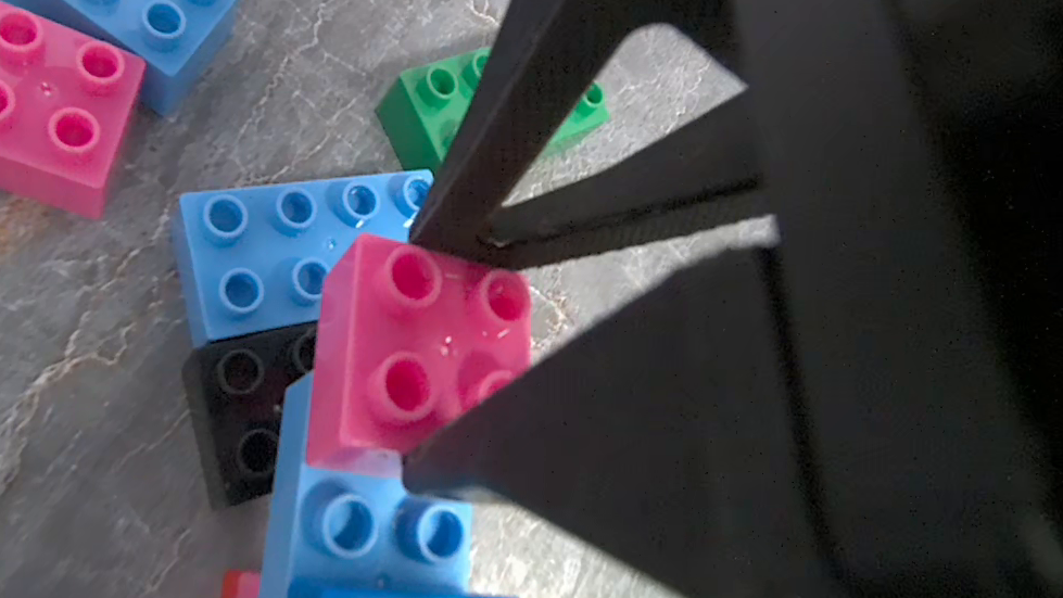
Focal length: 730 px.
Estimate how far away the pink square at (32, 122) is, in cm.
14.8
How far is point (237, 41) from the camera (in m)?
0.20
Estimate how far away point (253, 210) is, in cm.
16.7
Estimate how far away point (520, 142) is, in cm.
10.2
